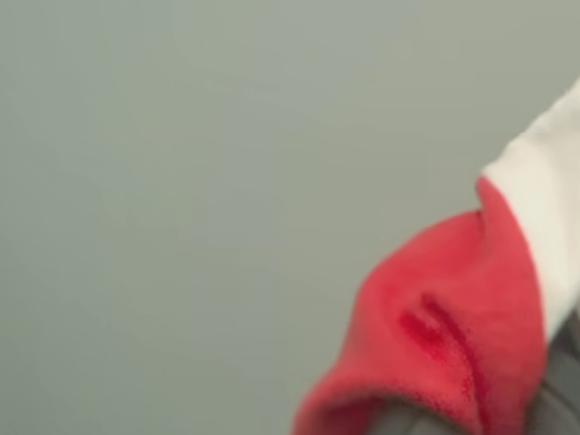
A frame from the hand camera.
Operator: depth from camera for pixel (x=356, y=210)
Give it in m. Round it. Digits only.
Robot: 0.65
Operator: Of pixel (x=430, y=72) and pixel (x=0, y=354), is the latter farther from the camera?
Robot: yep
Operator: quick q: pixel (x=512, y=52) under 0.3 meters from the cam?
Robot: nope
